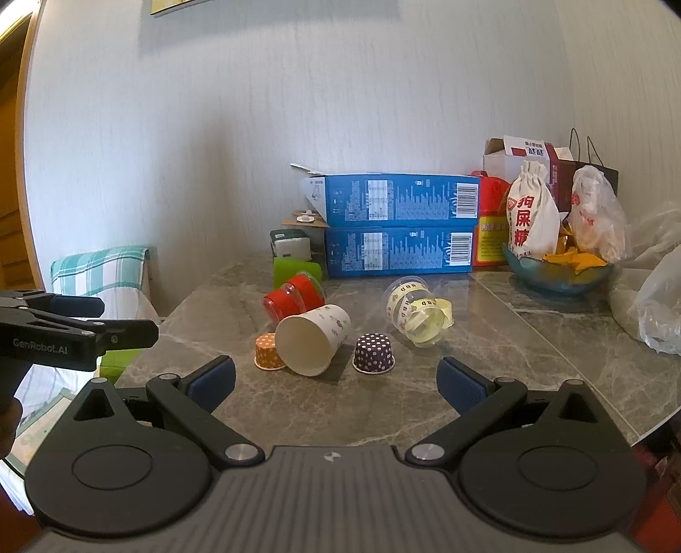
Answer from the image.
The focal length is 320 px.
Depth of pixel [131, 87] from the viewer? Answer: About 27.1 inches.
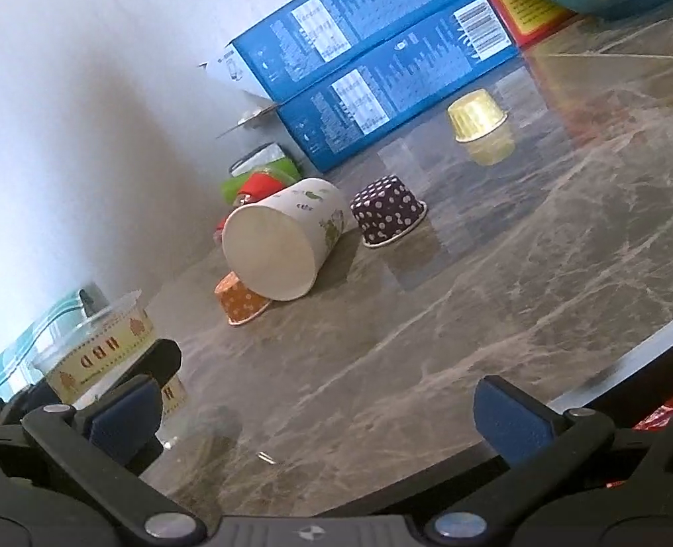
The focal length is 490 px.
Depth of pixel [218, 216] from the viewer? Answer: About 35.5 inches.
